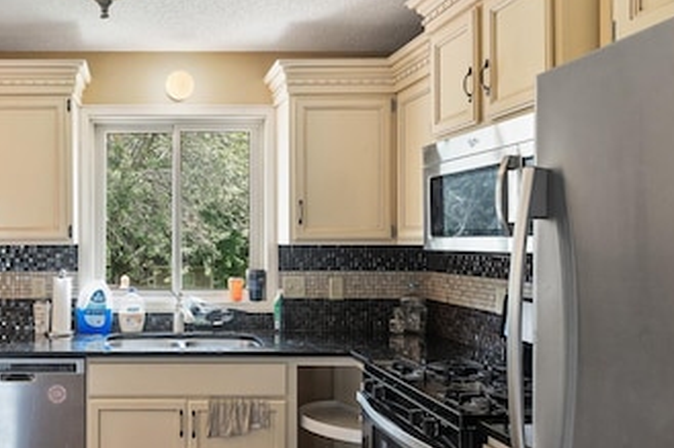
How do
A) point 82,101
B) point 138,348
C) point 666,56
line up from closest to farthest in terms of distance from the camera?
point 666,56, point 138,348, point 82,101

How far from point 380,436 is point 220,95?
205cm

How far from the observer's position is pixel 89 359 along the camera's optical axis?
282cm

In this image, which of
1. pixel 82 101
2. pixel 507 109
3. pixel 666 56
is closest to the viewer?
pixel 666 56

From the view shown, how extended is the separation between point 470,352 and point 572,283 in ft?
6.16

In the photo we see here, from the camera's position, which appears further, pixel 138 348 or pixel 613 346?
pixel 138 348

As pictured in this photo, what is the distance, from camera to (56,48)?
3398mm

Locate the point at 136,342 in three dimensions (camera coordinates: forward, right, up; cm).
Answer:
(319, -99, -59)

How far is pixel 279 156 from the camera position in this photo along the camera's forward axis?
362 cm

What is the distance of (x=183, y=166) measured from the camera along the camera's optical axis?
369 centimetres

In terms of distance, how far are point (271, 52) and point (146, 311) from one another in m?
1.56

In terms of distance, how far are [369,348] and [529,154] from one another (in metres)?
1.32

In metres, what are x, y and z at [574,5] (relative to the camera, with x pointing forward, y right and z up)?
(2.00, 0.62, 0.59)

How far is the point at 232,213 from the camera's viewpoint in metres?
3.75

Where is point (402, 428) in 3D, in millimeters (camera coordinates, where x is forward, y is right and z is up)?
(2207, 199, -658)

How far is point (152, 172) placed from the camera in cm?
365

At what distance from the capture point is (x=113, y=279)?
3.59m

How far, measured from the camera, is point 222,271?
3.71 m

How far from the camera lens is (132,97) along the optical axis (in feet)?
11.6

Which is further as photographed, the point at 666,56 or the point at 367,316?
the point at 367,316

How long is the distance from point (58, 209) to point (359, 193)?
4.87ft

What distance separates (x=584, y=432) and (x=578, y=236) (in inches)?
13.0
